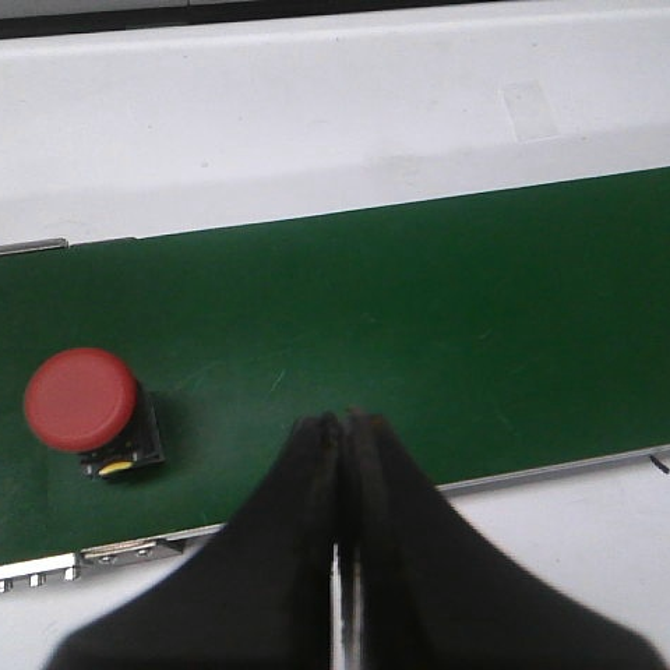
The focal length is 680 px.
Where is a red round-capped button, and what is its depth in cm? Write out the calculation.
Pixel: (81, 391)
Opposite edges: (80, 348), (80, 451)
Span in pixels = 451 - 348 = 103 px
True span ~ 4.0 cm
Distance from the camera = focal length * true span / span in pixels = 680 * 4.0 / 103 = 26.4 cm
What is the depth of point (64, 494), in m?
0.30
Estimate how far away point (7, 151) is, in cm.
43.9
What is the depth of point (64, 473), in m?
0.30
